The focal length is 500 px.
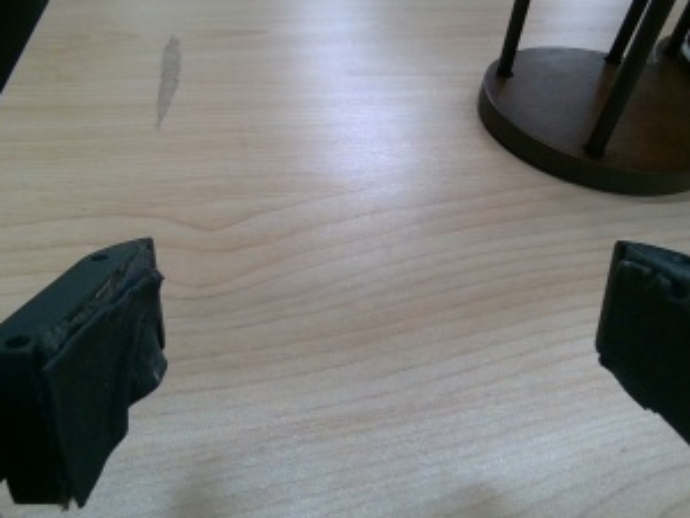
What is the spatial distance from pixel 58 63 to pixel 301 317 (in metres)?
0.199

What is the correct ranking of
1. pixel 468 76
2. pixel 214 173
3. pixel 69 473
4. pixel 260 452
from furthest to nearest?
pixel 468 76
pixel 214 173
pixel 260 452
pixel 69 473

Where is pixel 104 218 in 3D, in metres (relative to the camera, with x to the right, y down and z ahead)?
(-0.084, -0.014, 0.169)

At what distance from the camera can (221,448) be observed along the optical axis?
11.9 cm

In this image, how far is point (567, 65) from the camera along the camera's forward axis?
0.821 ft

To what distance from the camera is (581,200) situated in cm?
19.4

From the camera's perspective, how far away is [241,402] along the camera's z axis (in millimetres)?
127

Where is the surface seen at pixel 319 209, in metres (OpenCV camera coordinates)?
(-0.009, -0.018, 0.180)

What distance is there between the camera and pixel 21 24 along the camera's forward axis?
1021 millimetres

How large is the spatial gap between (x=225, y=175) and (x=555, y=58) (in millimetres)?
180

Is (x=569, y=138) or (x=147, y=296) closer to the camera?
(x=147, y=296)

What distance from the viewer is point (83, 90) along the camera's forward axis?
226mm

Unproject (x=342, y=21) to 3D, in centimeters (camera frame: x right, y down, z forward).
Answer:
(-0.2, -14.4, 29.9)

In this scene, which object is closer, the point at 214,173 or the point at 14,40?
the point at 214,173

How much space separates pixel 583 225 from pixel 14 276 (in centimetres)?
19.3

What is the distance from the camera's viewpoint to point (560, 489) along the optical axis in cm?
11.8

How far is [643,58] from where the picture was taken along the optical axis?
0.178 meters

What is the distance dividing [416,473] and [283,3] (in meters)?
0.294

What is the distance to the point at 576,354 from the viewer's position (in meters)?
0.145

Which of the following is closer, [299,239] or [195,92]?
[299,239]

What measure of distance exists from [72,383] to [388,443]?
3.16 inches

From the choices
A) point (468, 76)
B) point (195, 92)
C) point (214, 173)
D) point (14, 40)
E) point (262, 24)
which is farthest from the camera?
point (14, 40)

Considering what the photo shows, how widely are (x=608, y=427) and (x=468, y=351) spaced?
0.039m
